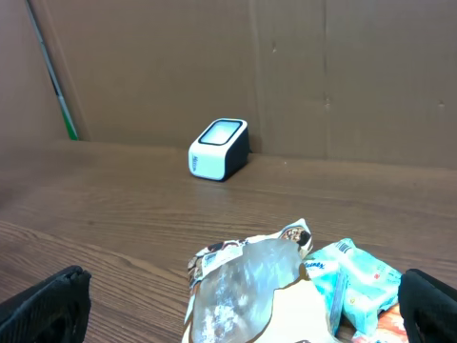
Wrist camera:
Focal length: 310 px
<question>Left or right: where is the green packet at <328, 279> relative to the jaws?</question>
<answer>right</answer>
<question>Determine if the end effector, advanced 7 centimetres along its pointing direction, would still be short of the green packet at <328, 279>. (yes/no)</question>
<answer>yes</answer>
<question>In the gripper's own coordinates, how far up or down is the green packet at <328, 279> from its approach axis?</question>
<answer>down: 13.5 centimetres</answer>
